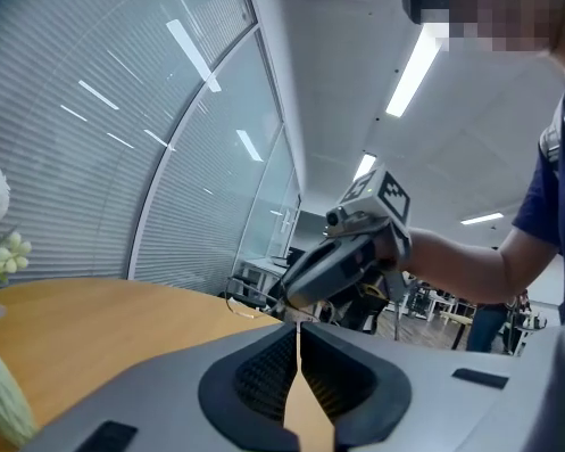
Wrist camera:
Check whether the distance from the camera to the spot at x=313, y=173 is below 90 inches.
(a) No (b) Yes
a
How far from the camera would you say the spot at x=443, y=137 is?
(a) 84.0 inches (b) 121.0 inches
a
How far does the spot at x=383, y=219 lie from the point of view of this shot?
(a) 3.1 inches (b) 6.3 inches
b
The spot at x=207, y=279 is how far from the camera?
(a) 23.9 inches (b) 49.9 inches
b
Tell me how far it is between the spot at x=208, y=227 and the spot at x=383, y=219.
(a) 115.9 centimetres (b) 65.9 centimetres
a
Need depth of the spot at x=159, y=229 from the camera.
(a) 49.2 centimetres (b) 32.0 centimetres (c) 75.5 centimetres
c
